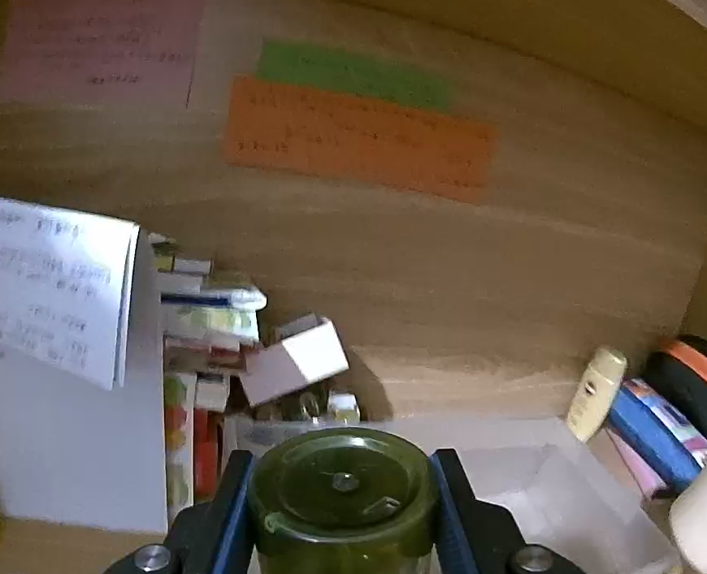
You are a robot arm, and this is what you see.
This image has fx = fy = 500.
> Less than 190 mm from the camera: is that where the dark green bottle at pixel (343, 543) is? Write 1 for yes and 0 for no.
1
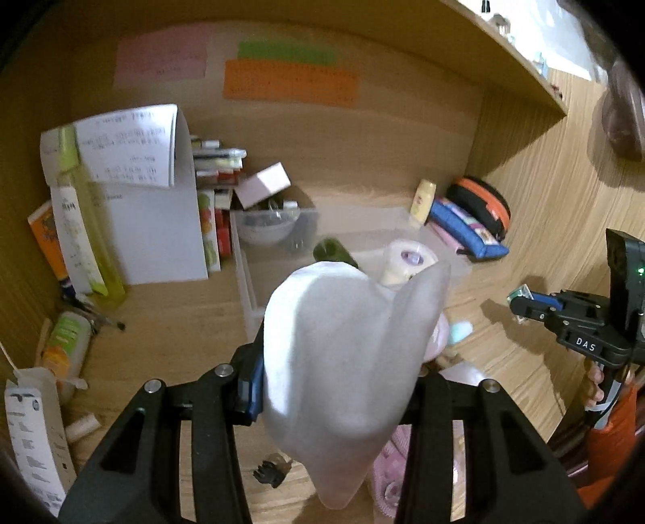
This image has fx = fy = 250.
> Less than 630 mm from the camera: is that where pixel (251, 96) is? Write 1 for yes and 0 for no.
1
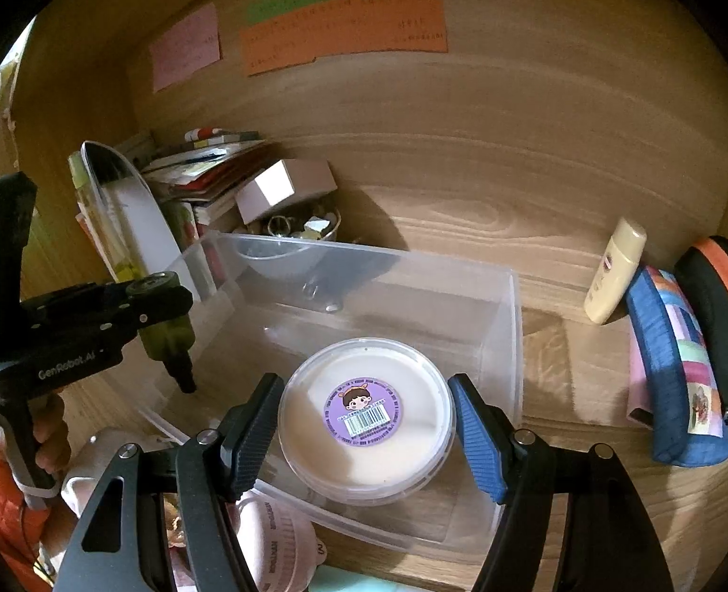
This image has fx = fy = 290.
> Less than 100 mm from the camera: is that where pixel (491, 321) is? Write 1 for yes and 0 for no.
0
